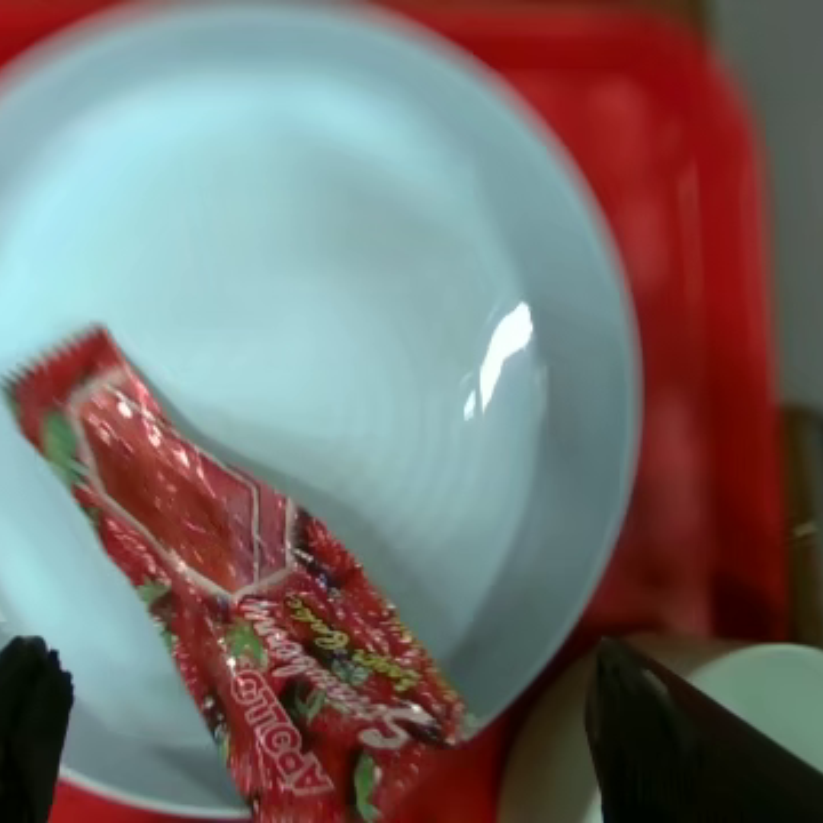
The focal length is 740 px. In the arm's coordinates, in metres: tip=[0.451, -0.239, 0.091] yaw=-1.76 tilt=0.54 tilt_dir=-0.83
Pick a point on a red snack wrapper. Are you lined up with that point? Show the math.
Red snack wrapper: pixel (330, 705)
Spot straight below the gripper: (214, 557)
Offset right in the image ≈ 0.026 m
Offset up in the image ≈ -0.035 m
Image right, in the arm's axes = (cos(yaw), sin(yaw)) = (cos(-1.76), sin(-1.76)) = (-0.188, -0.982)
Image up, in the arm's axes = (-sin(yaw), cos(yaw)) = (0.982, -0.188)
Move = offset right × image right + offset up × image up = 0.026 × (-0.188, -0.982) + (-0.035) × (0.982, -0.188) = (-0.039, -0.019) m
Target = tip + move = (0.451, -0.239) + (-0.039, -0.019) = (0.412, -0.258) m
Distance to move = √((-0.039)² + (-0.019)²) = 0.043 m
Lined up (within 0.02 m)? 0.043 ≥ 0.02, so no
